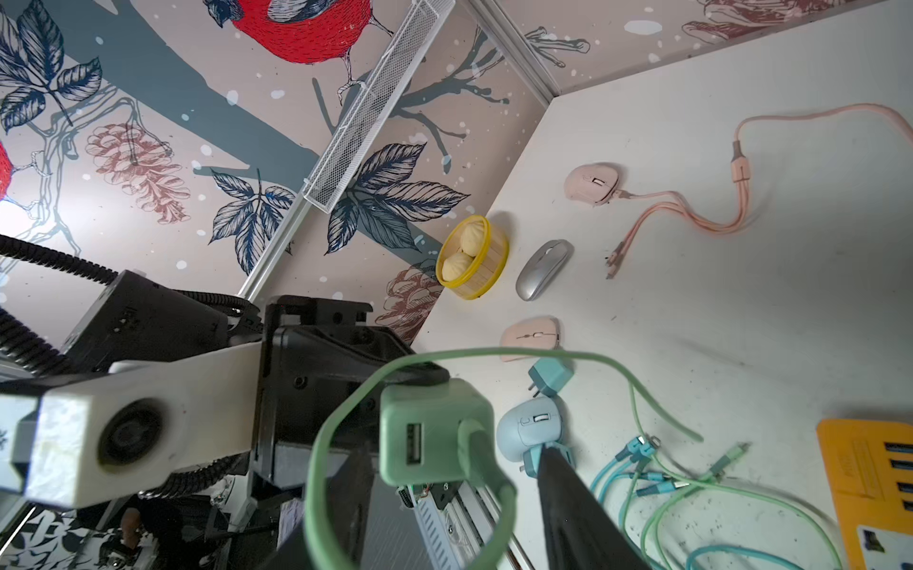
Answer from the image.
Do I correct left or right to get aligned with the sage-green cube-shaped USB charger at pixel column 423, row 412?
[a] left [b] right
[a]
